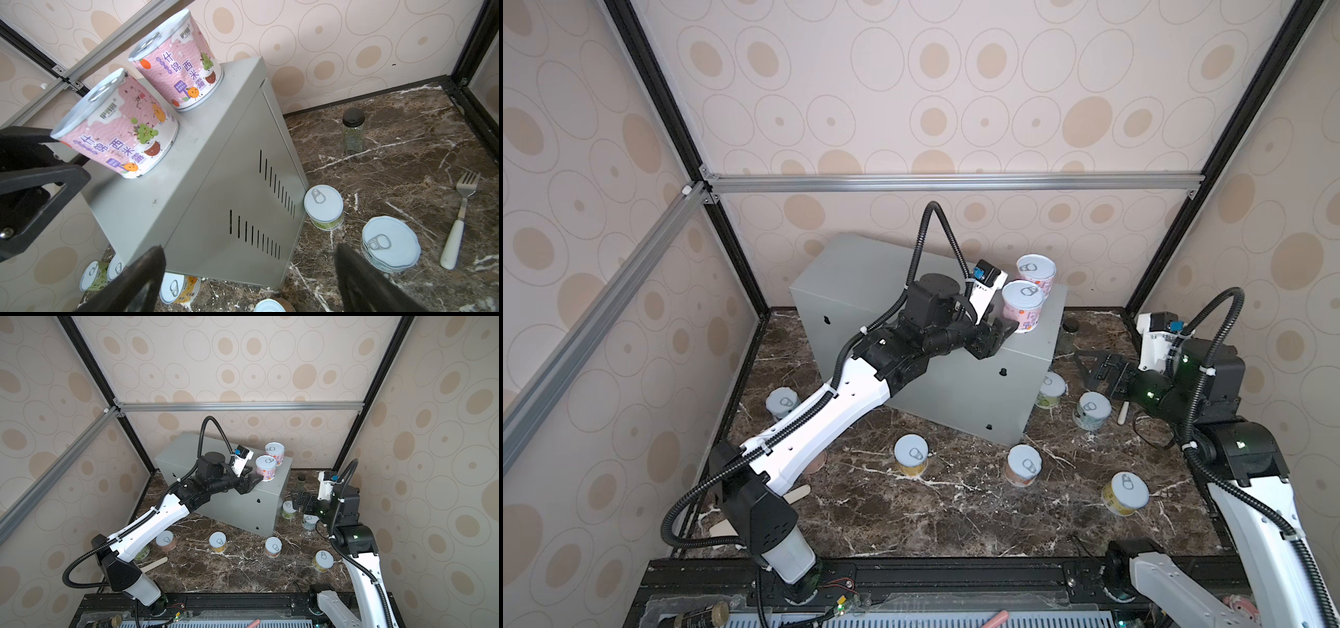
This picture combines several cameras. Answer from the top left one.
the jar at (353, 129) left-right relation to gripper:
right
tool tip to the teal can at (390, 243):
308 millimeters
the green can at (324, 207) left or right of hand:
right
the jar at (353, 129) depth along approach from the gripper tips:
307 millimeters
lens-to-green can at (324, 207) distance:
356 millimeters
